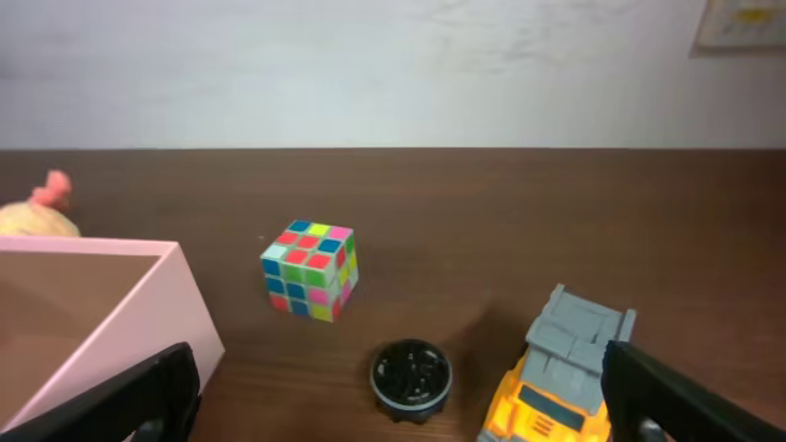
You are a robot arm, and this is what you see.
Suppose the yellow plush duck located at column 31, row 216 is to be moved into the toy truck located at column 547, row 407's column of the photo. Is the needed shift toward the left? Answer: No
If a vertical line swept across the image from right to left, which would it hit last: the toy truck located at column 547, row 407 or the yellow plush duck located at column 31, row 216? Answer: The yellow plush duck
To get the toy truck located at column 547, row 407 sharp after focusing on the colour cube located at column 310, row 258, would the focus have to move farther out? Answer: No
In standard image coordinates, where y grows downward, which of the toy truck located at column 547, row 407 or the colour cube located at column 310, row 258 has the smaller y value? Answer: The colour cube
